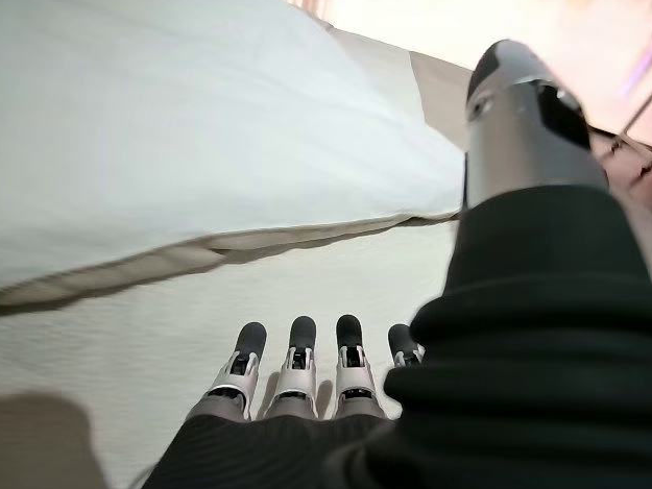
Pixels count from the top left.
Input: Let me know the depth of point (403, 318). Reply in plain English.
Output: About 29.3 centimetres from the camera.
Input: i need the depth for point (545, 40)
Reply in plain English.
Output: Approximately 263.8 centimetres.
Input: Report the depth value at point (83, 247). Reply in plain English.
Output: 25.4 centimetres.
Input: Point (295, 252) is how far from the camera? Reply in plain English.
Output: 31.5 centimetres.
